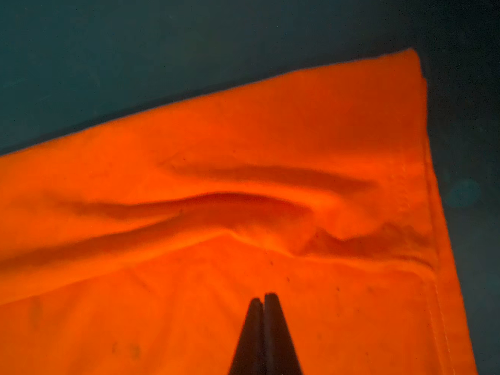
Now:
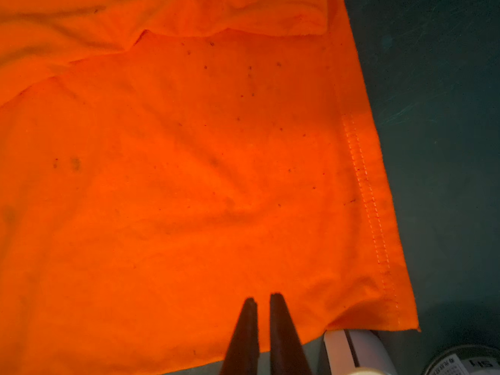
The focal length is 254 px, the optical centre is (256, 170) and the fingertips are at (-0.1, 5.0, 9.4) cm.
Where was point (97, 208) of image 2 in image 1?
out of view
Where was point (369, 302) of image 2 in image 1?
out of view
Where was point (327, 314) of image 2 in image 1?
out of view
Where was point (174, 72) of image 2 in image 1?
[253, 280]
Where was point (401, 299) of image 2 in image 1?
out of view
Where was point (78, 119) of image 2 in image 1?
[144, 308]
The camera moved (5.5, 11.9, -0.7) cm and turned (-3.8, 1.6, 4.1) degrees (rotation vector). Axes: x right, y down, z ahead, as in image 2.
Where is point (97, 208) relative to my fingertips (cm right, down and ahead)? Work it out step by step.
In image 1: out of view, so can't triangulate
Depth by eye ~ 19.7 cm
Right of the camera ~ -12.4 cm
Down from the camera ~ 2.8 cm
From the fingertips = (right, down, depth) - fingertips = (-12.4, 2.8, 19.7) - (-0.1, 5.0, 9.4) = (-12.3, -2.2, 10.3) cm
If I closed now, would that point be between the fingertips? no
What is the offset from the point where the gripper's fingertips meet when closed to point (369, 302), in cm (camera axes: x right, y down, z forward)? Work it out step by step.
In image 1: out of view, so can't triangulate
Depth by eye ~ 18.3 cm
Right of the camera ~ 8.1 cm
Down from the camera ~ 9.0 cm
From the fingertips = (right, down, depth) - fingertips = (8.1, 9.0, 18.3) - (-0.1, 5.0, 9.4) = (8.2, 4.0, 8.9) cm
If I closed now, would that point be between the fingertips? no
